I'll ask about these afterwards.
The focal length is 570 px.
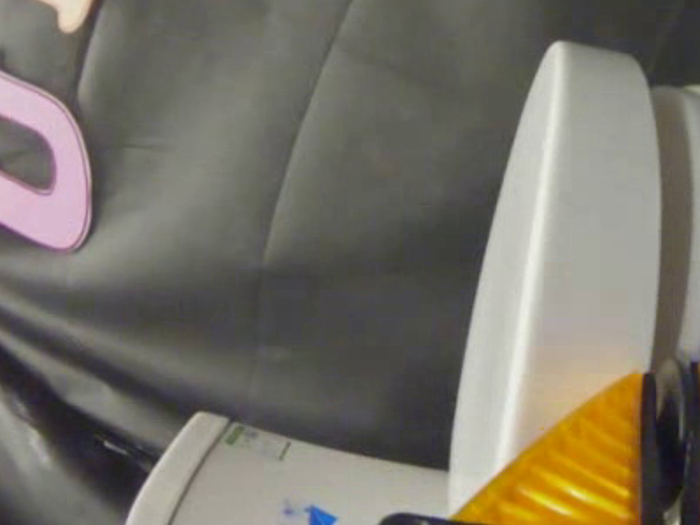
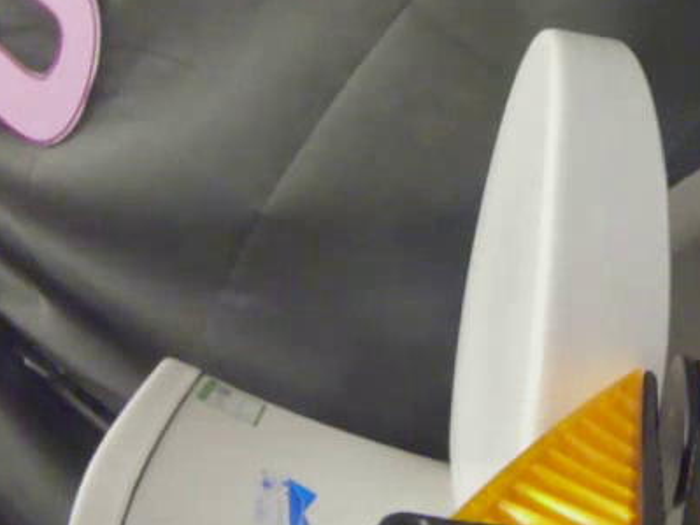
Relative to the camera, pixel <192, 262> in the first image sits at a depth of 33.5 inches.
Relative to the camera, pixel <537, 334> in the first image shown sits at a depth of 5.4 inches.
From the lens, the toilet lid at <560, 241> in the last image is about 5.4 inches away.
